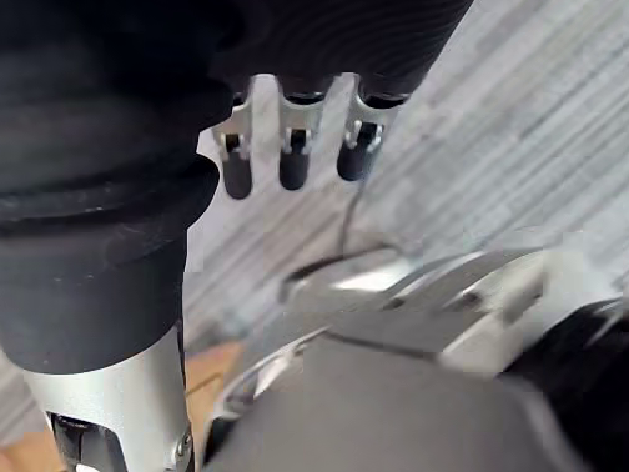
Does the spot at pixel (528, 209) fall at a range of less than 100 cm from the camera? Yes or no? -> yes
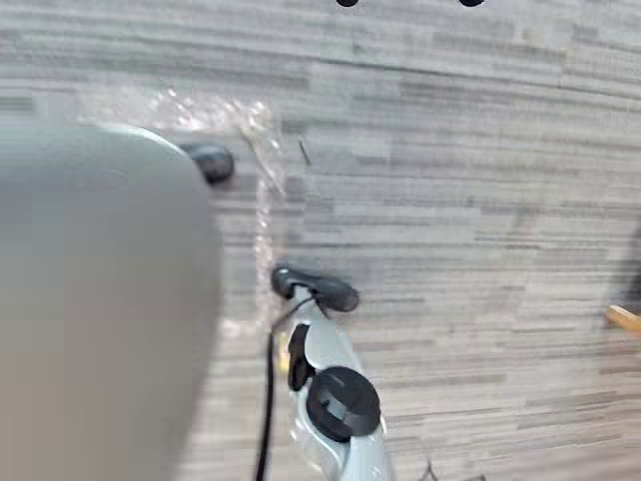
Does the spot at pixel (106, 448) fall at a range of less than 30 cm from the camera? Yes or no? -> yes
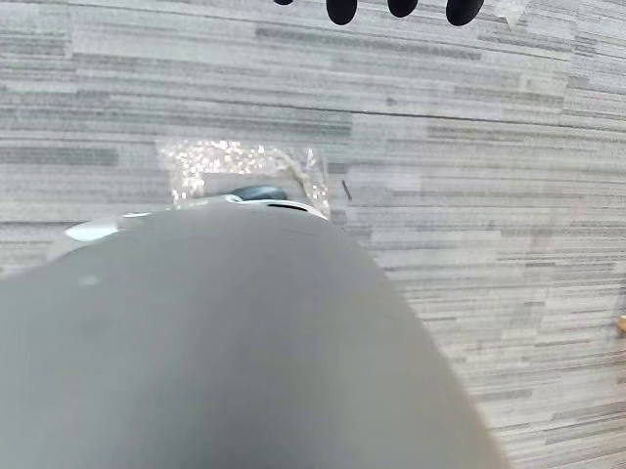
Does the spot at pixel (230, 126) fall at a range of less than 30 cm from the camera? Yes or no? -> no
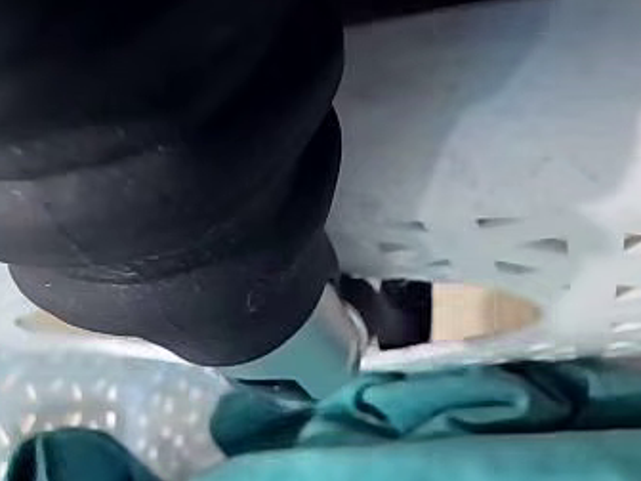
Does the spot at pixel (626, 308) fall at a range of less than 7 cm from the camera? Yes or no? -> no
